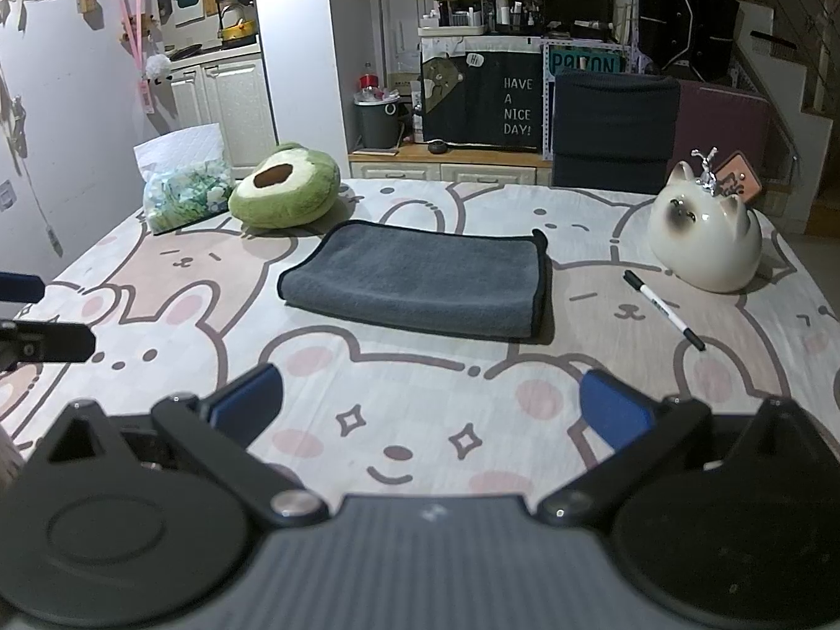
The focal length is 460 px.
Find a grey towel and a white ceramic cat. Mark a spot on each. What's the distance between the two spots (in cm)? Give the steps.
Grey towel: at (369, 272), depth ≈ 55.5 cm
White ceramic cat: at (706, 236), depth ≈ 47.1 cm
Gap in the image plane ≈ 39.9 cm
Depth gap = 55.5 - 47.1 = 8.4 cm
Straight-line distance = √(gap in the image plane² + depth gap²) = √(39.9² + 8.4²) = 40.8 cm
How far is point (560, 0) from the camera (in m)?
2.08
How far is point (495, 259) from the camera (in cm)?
56.5
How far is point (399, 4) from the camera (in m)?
2.32
